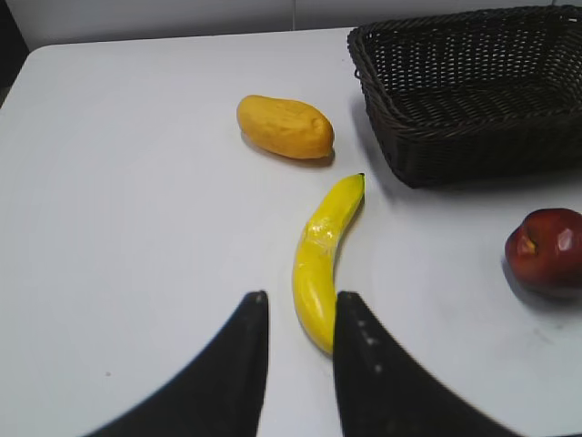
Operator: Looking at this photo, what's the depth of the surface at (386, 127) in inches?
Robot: 15.4
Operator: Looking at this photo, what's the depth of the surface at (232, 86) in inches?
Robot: 22.4
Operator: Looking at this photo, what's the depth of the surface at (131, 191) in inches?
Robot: 17.7
